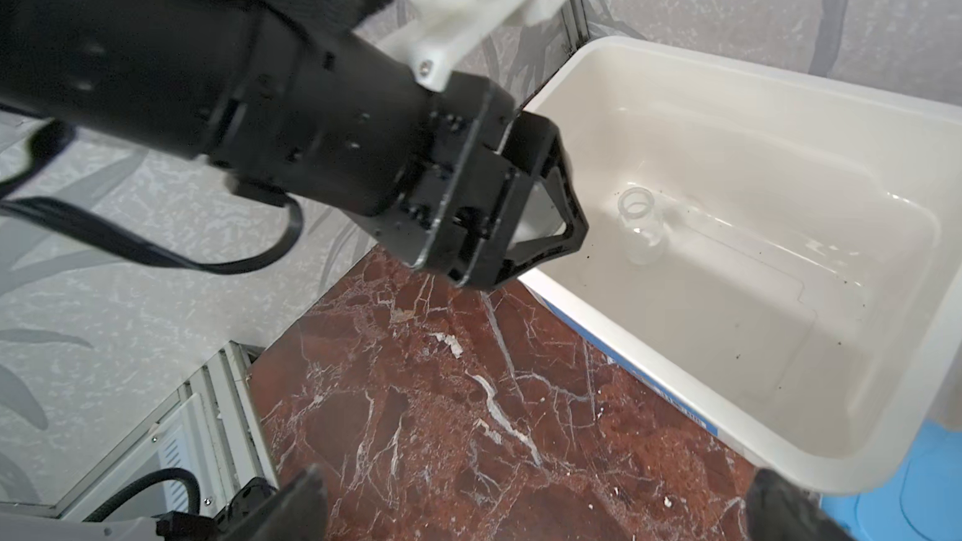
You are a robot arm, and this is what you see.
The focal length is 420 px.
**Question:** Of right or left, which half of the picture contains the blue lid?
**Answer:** Right

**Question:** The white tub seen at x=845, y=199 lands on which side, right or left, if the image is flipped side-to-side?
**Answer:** Left

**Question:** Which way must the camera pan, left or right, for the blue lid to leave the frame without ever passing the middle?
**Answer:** Left

